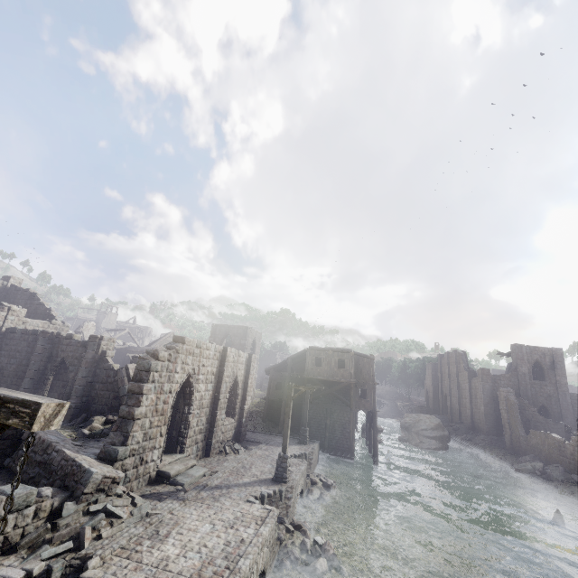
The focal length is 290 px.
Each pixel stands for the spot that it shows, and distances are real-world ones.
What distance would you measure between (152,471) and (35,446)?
4.57 meters

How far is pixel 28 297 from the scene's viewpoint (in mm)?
31078

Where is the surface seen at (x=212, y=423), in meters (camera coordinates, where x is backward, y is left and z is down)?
(-18.02, 4.76, 8.36)

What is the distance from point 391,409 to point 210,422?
66.1 meters

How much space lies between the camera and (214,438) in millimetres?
17953

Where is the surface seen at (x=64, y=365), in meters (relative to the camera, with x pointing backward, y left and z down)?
(-22.12, 17.18, 5.84)

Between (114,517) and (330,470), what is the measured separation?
1851cm

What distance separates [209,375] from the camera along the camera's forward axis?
1769 cm

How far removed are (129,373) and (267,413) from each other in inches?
777

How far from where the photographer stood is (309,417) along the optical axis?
1182 inches

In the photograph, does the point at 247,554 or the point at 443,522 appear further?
the point at 443,522

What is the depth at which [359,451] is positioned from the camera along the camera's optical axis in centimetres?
3219

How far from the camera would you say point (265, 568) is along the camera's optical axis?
951cm

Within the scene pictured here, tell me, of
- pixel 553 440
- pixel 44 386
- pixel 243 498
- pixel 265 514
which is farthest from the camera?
pixel 553 440

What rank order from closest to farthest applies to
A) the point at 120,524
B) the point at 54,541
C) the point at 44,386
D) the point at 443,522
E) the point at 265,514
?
the point at 54,541, the point at 120,524, the point at 265,514, the point at 443,522, the point at 44,386

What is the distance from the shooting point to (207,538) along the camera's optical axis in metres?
9.11

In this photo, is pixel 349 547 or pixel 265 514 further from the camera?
pixel 349 547

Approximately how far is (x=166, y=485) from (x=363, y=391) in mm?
30407

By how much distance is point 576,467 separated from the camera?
25.8 metres

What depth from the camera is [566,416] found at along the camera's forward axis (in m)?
38.6

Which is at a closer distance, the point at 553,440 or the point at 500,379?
the point at 553,440

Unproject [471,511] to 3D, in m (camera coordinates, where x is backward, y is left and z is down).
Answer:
(-19.59, -12.40, 15.09)

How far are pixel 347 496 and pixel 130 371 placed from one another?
55.4 feet
